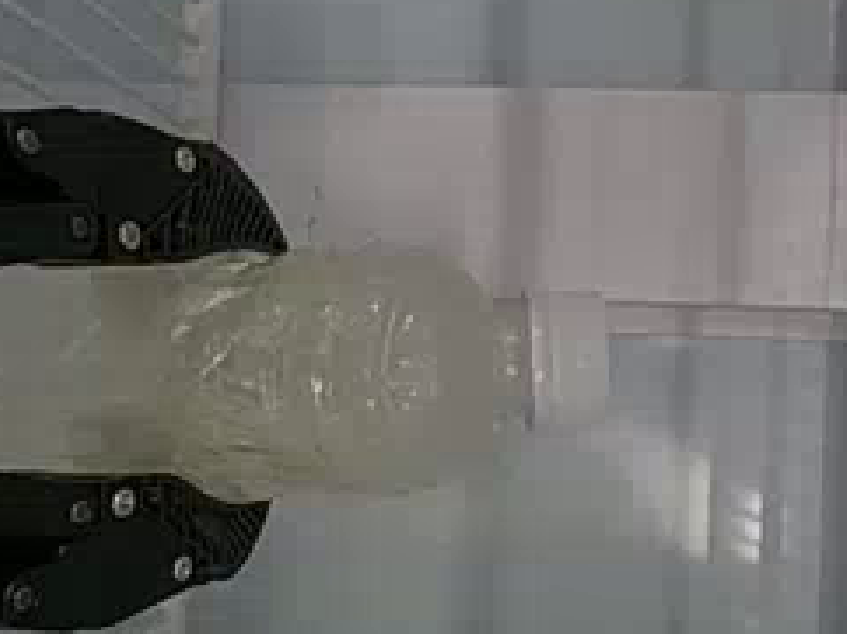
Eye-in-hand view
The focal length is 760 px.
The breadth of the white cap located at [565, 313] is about 1.6cm.
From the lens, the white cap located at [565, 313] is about 16.3cm away.
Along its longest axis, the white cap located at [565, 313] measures 2.9cm.
